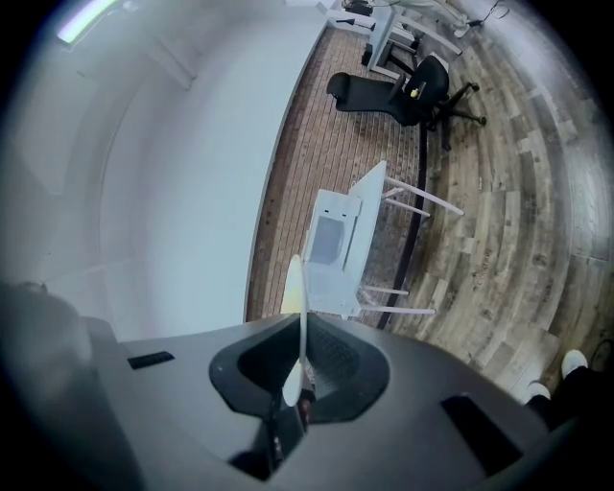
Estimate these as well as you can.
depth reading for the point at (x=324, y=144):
1.112 meters
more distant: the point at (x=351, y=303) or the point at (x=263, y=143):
The point at (x=263, y=143)
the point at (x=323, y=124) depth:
1.083 meters
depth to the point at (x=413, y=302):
1.023 meters
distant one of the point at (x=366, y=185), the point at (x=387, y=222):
The point at (x=387, y=222)
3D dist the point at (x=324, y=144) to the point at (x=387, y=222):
0.885 meters
